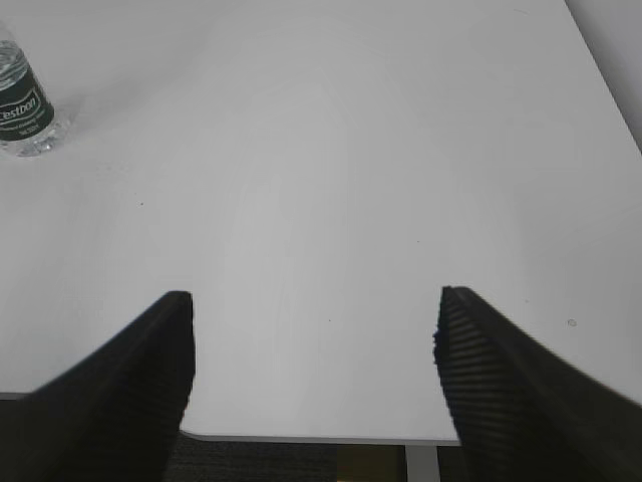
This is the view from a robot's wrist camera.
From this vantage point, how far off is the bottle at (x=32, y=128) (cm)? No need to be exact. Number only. 45
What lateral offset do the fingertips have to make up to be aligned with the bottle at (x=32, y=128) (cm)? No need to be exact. 25 left
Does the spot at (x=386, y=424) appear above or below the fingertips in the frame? below
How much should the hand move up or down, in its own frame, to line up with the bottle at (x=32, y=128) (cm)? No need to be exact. 3 down
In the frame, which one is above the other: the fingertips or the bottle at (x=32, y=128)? the bottle at (x=32, y=128)
